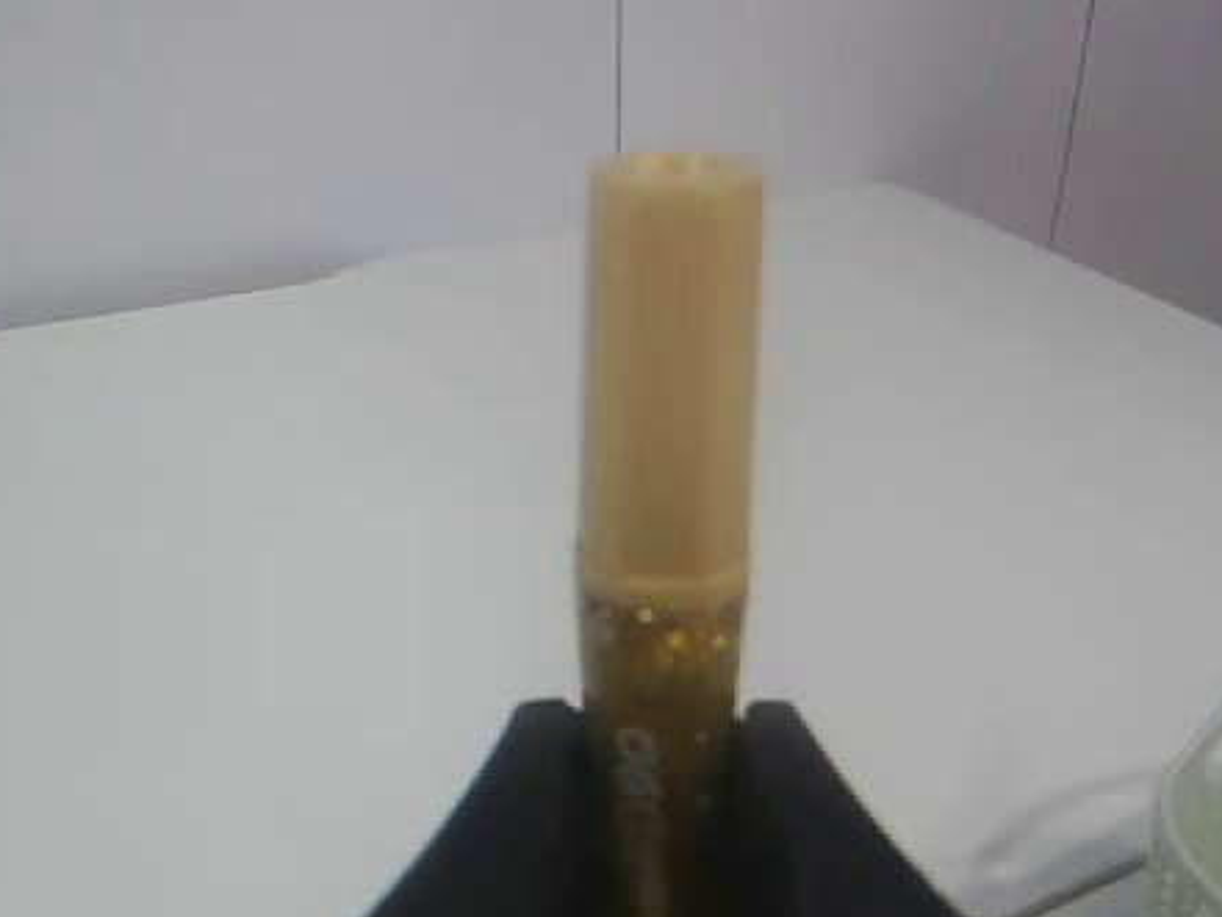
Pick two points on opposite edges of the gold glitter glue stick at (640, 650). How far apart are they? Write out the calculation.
True size ≈ 1.3 cm
Opposite edges: (580, 649), (740, 654)
Apparent size = √((740 - 580)² + (654 - 649)²) = 160 px
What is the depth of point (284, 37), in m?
0.77
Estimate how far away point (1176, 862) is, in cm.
29.6
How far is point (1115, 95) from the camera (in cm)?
104.2
